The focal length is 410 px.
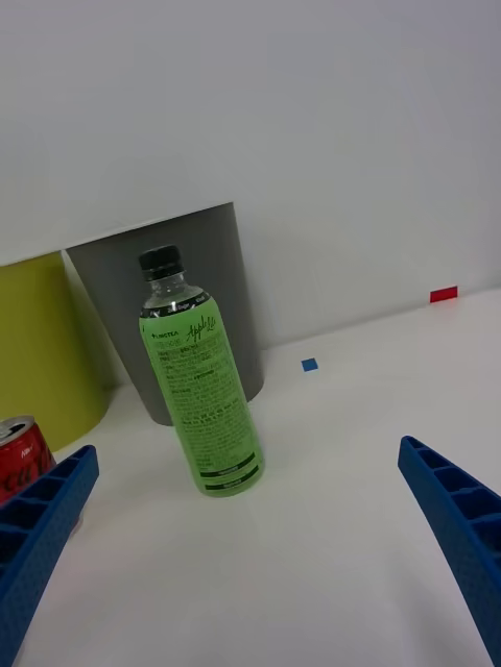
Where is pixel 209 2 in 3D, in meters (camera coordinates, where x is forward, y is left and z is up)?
(0.483, 0.047, 0.396)

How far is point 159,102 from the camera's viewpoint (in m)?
0.516

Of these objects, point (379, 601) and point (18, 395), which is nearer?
point (379, 601)

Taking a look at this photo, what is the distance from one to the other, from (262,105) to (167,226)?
0.836 feet

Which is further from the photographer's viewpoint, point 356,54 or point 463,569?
point 356,54

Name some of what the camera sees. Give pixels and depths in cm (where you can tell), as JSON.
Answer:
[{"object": "red can", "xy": [21, 453], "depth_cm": 31.1}, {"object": "green bottle", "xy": [201, 386], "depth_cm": 30.7}, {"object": "light green bin", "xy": [43, 344], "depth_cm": 47.1}, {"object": "gray bin", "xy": [209, 282]}]

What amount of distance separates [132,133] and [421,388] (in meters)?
0.469

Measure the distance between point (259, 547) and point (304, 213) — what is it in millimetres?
442

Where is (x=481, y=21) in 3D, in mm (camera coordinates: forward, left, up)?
(507, -290, 391)

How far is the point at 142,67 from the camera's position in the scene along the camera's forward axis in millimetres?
501

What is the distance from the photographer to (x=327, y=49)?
50.8cm

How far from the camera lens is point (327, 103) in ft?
1.740

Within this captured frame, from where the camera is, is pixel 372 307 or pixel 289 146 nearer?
pixel 289 146

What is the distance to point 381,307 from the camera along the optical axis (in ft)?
2.097

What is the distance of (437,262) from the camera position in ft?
2.031

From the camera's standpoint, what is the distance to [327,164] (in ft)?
1.831

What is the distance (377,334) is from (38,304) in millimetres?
444

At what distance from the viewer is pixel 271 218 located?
1.898ft
